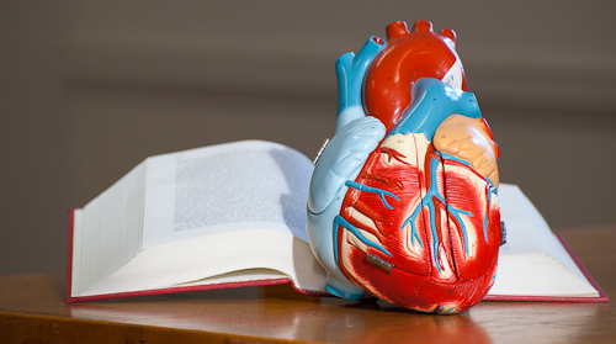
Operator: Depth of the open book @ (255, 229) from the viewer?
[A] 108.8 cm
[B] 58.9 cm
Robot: B
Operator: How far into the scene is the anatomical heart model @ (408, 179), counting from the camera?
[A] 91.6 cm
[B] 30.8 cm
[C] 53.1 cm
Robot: C
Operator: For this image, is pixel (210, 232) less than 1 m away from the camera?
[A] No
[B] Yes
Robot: B
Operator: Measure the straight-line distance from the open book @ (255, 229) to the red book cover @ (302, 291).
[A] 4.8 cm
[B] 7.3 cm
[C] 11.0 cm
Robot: A
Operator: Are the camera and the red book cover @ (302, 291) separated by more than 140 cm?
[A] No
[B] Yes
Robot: A
